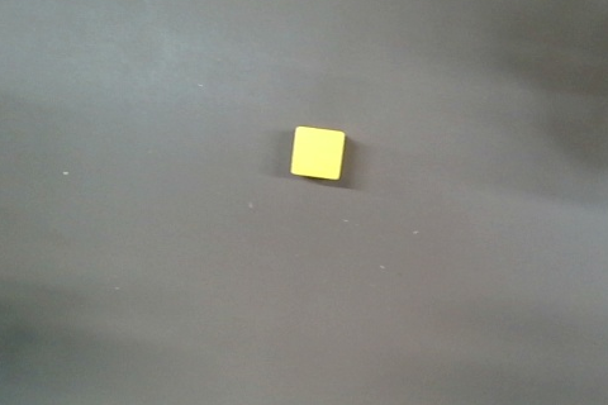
Question: How wide is the yellow block, for grasping purposes?
Answer: 0.054 metres

Question: Compute the depth of the yellow block in camera coordinates.
Answer: 0.511 metres

